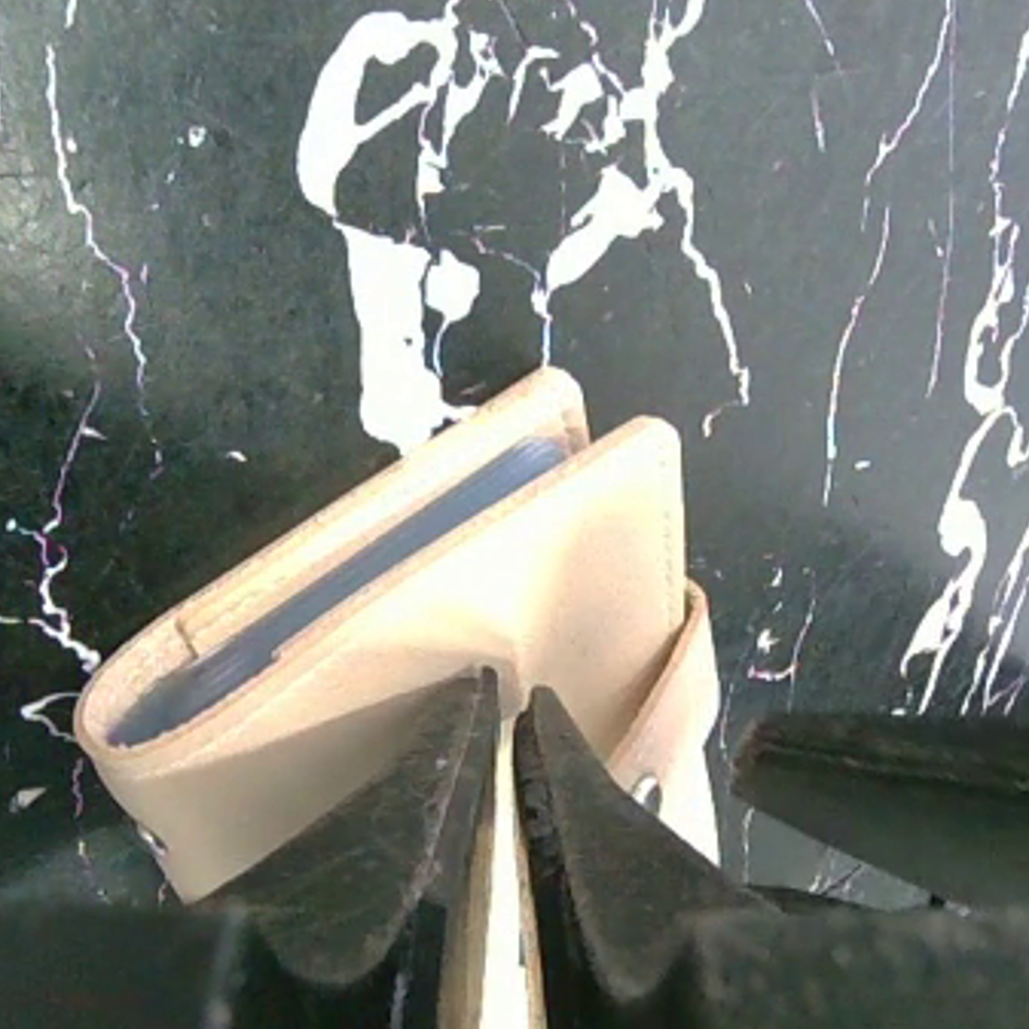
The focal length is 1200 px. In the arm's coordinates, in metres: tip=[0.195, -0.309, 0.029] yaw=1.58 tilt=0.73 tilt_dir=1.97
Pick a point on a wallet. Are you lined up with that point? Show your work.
Wallet: pixel (517, 548)
Where the gripper would land if it went straight down: (417, 640)
Offset right in the picture ~ 0.003 m
Offset up in the picture ~ 0.023 m
Picture right, in the arm's axes = (cos(yaw), sin(yaw)) = (cos(1.58), sin(1.58)) = (-0.009, 1.000)
Picture up, in the arm's axes = (-sin(yaw), cos(yaw)) = (-1.000, -0.009)
Move = offset right * picture right + offset up * picture up = 0.003 * (-0.009, 1.000) + 0.023 * (-1.000, -0.009) = (-0.023, 0.003) m
Target = tip + move = (0.195, -0.309) + (-0.023, 0.003) = (0.172, -0.306) m
Distance to move = sqrt((-0.023)**2 + 0.003**2) = 0.023 m
Lined up (within 0.02 m)? 0.023 >= 0.02, so no
